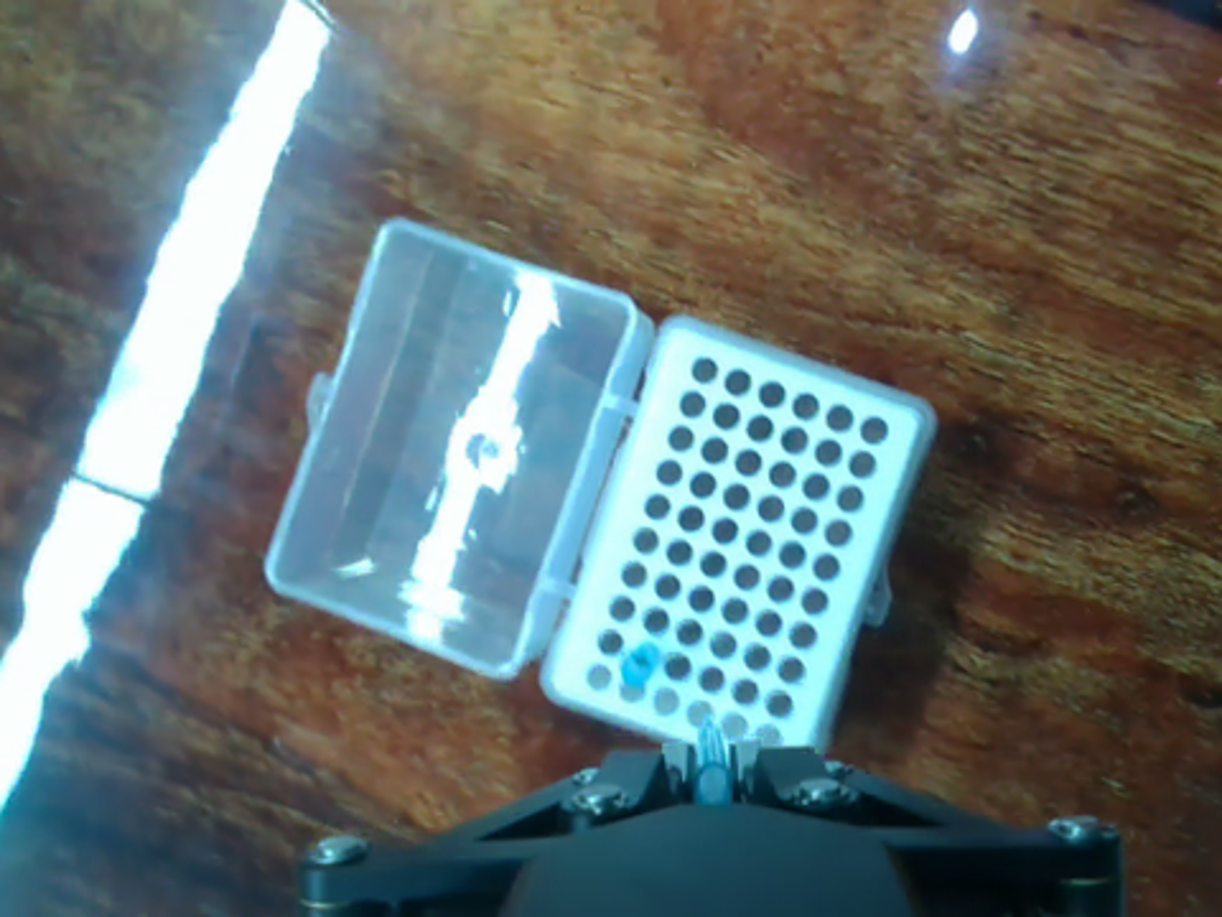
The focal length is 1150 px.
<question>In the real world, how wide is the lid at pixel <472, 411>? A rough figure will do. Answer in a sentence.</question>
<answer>In reality, the lid at pixel <472, 411> is 10 centimeters wide.</answer>
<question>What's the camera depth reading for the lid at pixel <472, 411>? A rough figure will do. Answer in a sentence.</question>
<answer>The camera sees the lid at pixel <472, 411> at a depth of 39 centimeters.</answer>
